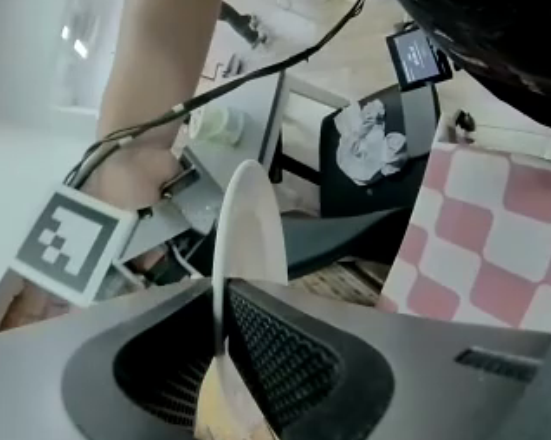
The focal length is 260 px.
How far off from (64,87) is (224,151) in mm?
2148

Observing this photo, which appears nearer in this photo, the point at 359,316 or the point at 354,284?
the point at 359,316

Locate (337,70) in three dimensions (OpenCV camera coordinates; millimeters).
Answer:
(462, -994, 1613)

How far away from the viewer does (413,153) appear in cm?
58.0

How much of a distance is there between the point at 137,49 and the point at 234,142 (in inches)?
37.01

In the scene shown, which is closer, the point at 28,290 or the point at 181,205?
the point at 181,205

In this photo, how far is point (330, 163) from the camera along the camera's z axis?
3.450 ft

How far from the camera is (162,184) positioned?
0.657 feet

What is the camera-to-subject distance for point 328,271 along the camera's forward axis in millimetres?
1309

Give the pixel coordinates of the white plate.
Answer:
[246,222]

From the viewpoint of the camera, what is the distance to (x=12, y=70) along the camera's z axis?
1370 millimetres

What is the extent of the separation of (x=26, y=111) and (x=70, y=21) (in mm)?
1047

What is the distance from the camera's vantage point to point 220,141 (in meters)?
1.05

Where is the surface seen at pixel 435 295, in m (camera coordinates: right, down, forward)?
(0.256, 0.128, 0.414)

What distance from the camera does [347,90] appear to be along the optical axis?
5.062ft

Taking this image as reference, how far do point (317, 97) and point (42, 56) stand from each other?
8.394 feet

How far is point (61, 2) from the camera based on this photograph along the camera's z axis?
4.426ft

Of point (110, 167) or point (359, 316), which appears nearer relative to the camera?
point (359, 316)
